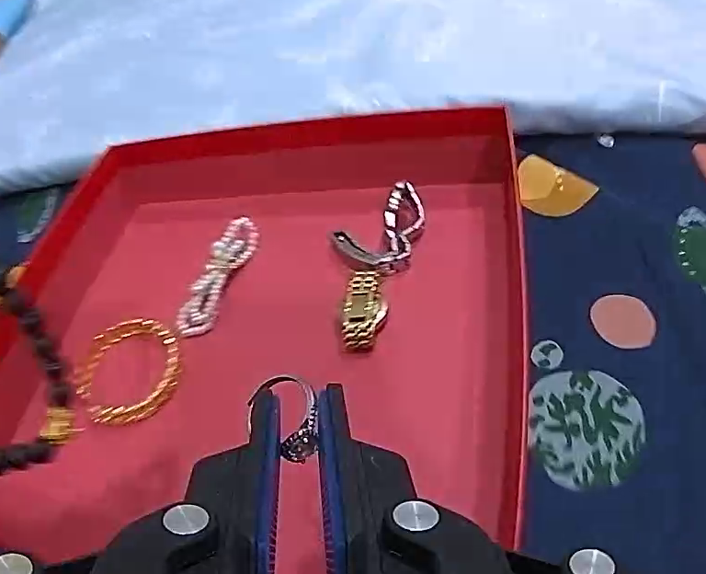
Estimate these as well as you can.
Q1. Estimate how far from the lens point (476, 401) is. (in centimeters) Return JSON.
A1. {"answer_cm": 22.1}

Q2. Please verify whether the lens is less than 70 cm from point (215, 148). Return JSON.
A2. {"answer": true}

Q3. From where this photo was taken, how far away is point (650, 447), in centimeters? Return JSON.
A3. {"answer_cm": 19.1}

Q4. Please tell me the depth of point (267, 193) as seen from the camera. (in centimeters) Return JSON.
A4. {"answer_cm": 33.0}

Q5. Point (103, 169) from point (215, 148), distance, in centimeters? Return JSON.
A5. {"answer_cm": 7.4}

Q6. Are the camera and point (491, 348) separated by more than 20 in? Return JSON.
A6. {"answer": false}

